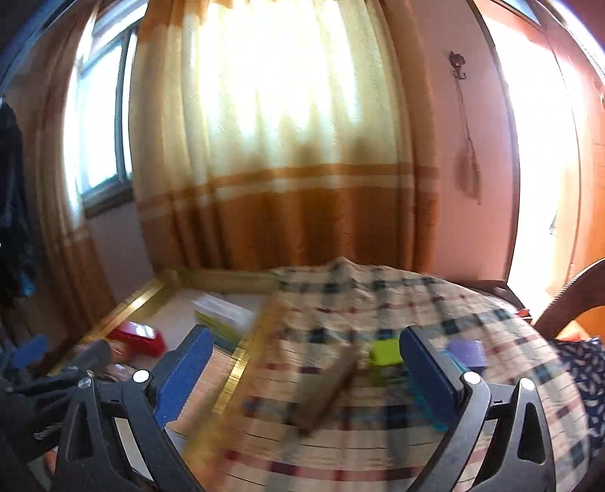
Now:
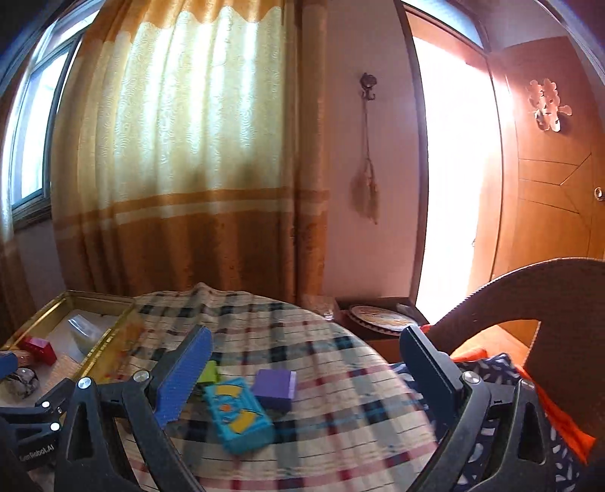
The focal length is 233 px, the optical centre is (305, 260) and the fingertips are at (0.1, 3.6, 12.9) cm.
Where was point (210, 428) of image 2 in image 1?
[412, 411]
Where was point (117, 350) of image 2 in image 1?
[264, 334]
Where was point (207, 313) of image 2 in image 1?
[359, 288]
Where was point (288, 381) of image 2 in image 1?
[477, 350]
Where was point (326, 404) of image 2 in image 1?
[506, 370]
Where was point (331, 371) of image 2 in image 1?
[501, 340]
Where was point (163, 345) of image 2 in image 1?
[319, 324]
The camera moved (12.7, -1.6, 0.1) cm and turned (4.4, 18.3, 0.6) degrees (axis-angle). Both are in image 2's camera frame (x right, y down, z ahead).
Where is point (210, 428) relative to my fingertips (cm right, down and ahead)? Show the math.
In image 1: (412, 411)
Lens distortion: too large to triangulate
Depth ≈ 15.9 cm
Right of the camera ≈ -8.7 cm
Down from the camera ≈ 15.4 cm
From the fingertips = (right, down, depth) − fingertips = (-8.7, 15.4, 15.9) − (0.1, 3.6, 12.9) = (-8.8, 11.8, 3.0) cm
Between the fingers? no
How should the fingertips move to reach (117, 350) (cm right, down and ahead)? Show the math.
In image 1: (264, 334)
Lens distortion: too large to triangulate
Depth ≈ 21.0 cm
Right of the camera ≈ -24.3 cm
Down from the camera ≈ 11.6 cm
From the fingertips = (right, down, depth) − fingertips = (-24.3, 11.6, 21.0) − (0.1, 3.6, 12.9) = (-24.4, 8.0, 8.1) cm
Between the fingers? no
